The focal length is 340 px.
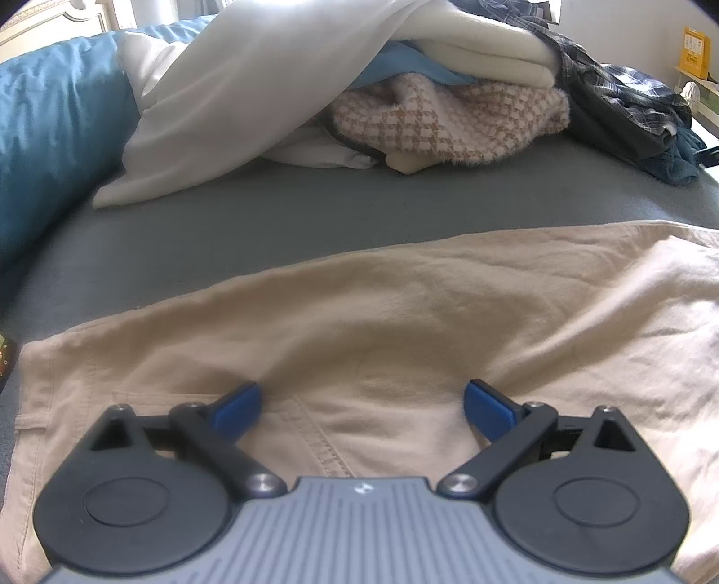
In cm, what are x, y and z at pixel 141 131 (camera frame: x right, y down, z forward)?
(-23.6, -19.4, 26.9)

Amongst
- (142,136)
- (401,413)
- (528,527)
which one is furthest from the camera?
(142,136)

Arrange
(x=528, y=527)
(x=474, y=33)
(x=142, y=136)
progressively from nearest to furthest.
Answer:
(x=528, y=527)
(x=474, y=33)
(x=142, y=136)

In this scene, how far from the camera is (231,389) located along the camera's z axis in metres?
0.140

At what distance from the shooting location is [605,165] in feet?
0.814

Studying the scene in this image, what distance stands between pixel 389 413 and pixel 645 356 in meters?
0.137

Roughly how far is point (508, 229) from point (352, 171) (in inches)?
5.26

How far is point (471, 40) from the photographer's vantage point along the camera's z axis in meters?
0.201

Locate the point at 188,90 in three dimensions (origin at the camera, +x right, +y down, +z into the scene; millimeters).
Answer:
(-156, -200, 228)

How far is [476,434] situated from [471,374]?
2.7cm

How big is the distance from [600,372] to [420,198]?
16.0 centimetres

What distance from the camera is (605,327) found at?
0.446 ft

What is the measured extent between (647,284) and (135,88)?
54.7 cm

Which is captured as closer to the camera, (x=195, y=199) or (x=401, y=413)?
(x=401, y=413)

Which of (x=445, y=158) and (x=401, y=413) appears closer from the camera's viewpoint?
(x=401, y=413)

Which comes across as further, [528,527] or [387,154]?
[387,154]

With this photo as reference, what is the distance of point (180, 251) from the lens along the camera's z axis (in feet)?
0.718

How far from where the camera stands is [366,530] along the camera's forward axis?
4.8 centimetres

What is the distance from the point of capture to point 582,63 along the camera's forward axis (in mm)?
227

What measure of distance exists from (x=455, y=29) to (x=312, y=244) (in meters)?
0.215

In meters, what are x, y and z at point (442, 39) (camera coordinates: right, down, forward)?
(0.068, -0.225, 0.206)

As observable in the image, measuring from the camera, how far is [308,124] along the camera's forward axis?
0.258 meters

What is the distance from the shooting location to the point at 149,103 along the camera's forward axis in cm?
27.7
